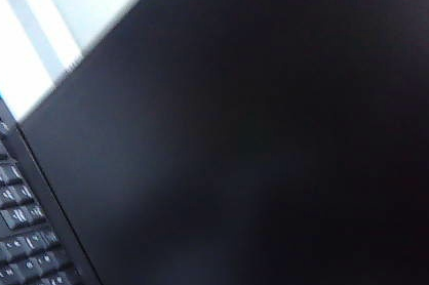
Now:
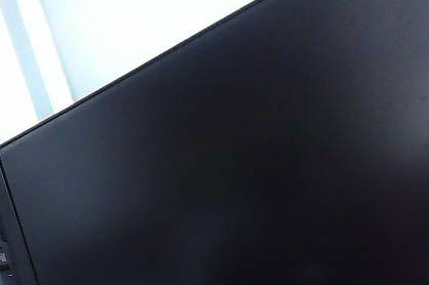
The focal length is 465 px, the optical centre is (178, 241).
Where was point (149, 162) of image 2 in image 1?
[166, 98]
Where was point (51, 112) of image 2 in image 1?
hidden
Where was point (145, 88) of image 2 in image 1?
[146, 20]
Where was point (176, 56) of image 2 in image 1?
out of view
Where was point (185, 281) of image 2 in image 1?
[227, 216]
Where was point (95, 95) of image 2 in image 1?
[99, 43]
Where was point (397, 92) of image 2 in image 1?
out of view
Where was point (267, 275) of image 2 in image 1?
[314, 190]
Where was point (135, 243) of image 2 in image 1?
[170, 188]
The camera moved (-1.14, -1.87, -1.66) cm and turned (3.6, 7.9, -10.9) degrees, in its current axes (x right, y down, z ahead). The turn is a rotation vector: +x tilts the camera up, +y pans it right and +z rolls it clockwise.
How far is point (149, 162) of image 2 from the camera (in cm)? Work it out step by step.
Same point in image 1: (166, 98)
Lens distortion: small
Without the rotation = (166, 98) rotated by (-3.6, -7.9, 10.9) degrees = (127, 122)
Shift in y = 122 - 162 = -40 px
Pixels from centre = 122 - 241 = -119 px
Depth = (focal length * move down - pixels from centre * move ahead) / shift = (465 * (-1.87) - (-119) * (-1.66)) / (-40) = (-869.55 - 197.54) / (-40) = -1067.09 / (-40) = 26.7 cm
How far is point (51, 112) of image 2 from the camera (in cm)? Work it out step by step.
Same point in image 1: hidden, so can't triangulate
Depth ≈ 41.5 cm
